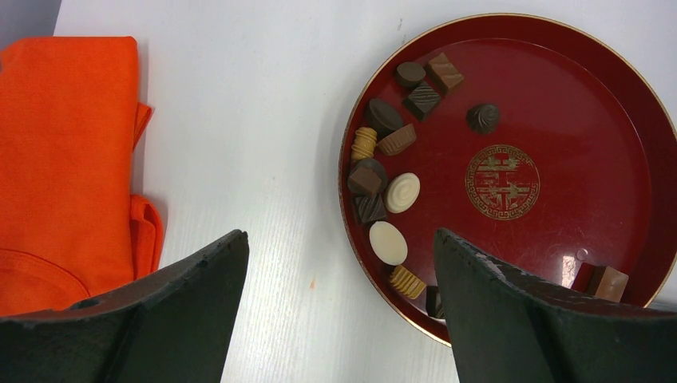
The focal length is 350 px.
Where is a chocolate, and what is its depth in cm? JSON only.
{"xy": [424, 99], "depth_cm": 31.0}
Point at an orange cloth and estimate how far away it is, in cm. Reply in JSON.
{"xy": [81, 230], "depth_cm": 28.9}
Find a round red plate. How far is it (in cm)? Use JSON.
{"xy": [586, 132], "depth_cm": 32.3}
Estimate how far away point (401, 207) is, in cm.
30.6
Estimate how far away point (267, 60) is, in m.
0.328
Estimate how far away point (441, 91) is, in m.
0.319
